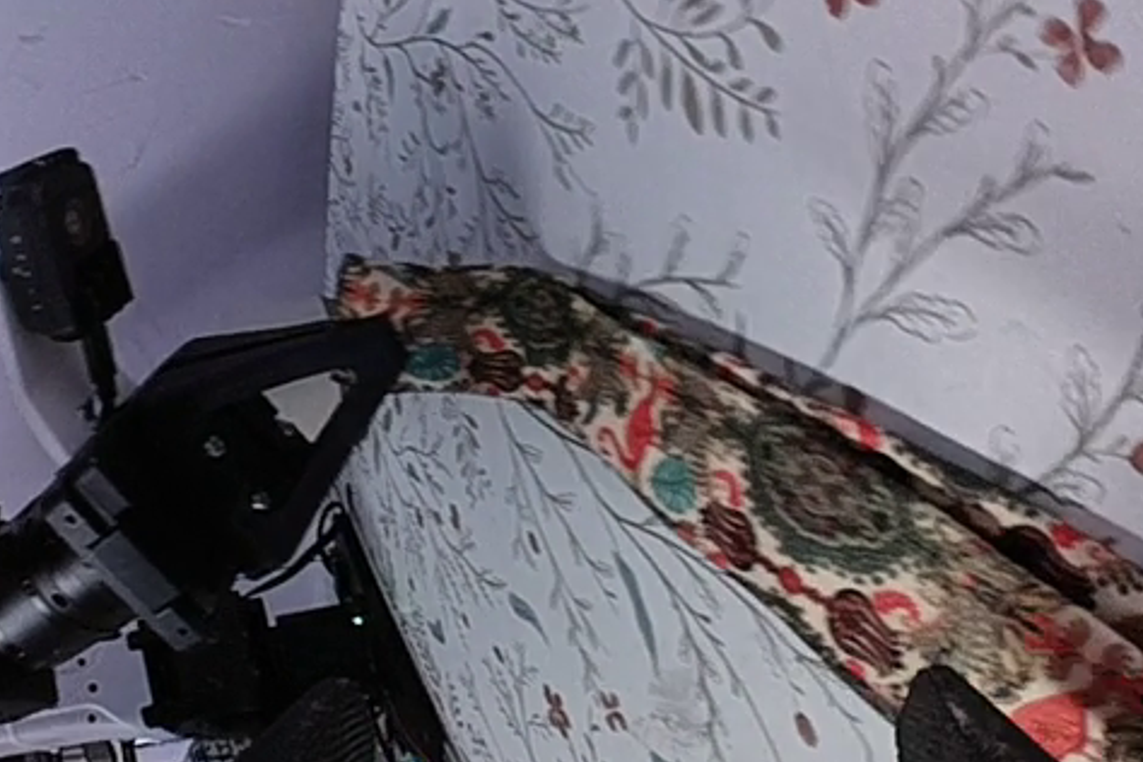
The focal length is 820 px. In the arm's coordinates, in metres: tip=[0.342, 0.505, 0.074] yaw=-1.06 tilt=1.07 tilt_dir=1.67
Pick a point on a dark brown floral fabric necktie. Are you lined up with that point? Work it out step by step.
Dark brown floral fabric necktie: at (900, 565)
Spot straight below the gripper: (895, 609)
Offset right in the image ≈ -0.001 m
Offset up in the image ≈ 0.007 m
Image right, in the arm's axes = (cos(yaw), sin(yaw)) = (cos(-1.06), sin(-1.06)) = (0.489, -0.872)
Image up, in the arm's axes = (-sin(yaw), cos(yaw)) = (0.872, 0.489)
Move = offset right × image right + offset up × image up = -0.001 × (0.489, -0.872) + 0.007 × (0.872, 0.489) = (0.006, 0.004) m
Goal = tip + move = (0.342, 0.505) + (0.006, 0.004) = (0.348, 0.509) m
Distance to move = √(0.006² + 0.004²) = 0.007 m
Lined up (within 0.02 m)? 0.007 < 0.02, so yes
